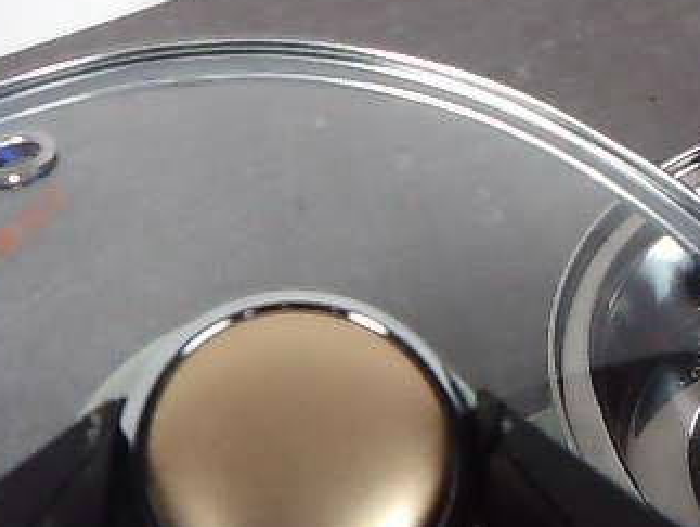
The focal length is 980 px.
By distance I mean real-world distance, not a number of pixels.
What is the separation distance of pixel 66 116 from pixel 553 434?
20.0 centimetres

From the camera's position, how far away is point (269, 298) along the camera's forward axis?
0.13 metres

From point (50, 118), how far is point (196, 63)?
0.04 metres

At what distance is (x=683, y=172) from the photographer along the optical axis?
0.43 meters

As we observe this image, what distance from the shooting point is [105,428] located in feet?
0.39

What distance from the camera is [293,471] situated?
10.9cm

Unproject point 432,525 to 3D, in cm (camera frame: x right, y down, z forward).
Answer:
(0.9, 2.8, 10.8)

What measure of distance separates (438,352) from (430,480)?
285 mm

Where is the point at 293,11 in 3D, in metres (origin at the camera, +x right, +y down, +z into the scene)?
(-0.047, -0.210, 0.812)

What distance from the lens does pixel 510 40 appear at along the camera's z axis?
720 mm

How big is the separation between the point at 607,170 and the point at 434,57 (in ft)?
1.75

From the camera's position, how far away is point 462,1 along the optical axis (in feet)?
2.51

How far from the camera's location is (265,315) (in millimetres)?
119

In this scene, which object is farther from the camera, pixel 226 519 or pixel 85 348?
pixel 85 348

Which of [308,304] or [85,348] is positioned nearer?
[308,304]

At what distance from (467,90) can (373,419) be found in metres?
0.13

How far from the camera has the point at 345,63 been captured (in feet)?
0.76

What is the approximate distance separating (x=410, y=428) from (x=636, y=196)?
4.56 inches

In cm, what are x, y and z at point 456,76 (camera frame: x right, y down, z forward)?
(2.4, -4.3, 22.5)

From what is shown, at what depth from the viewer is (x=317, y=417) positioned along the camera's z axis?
11.3 cm
